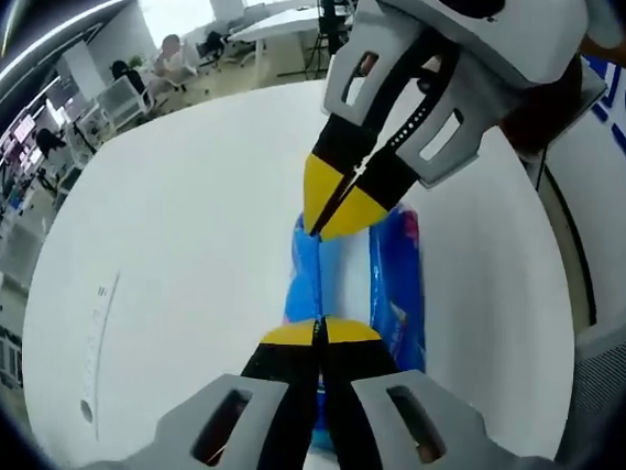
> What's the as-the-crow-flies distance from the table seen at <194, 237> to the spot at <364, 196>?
21.9 cm.
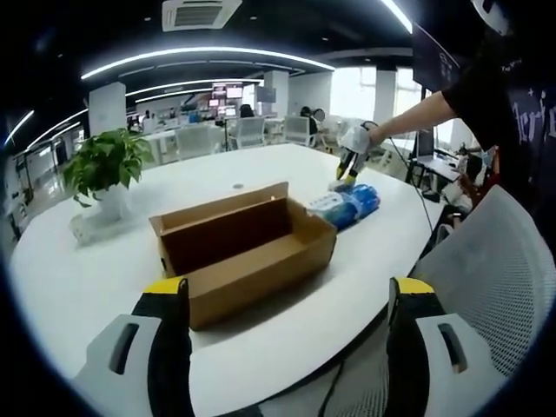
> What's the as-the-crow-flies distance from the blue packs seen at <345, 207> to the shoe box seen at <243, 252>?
27.0 cm.
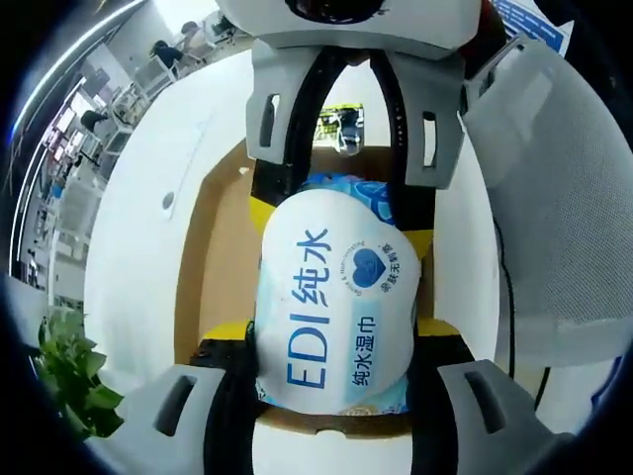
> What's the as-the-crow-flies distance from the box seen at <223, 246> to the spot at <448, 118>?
29.5 cm.
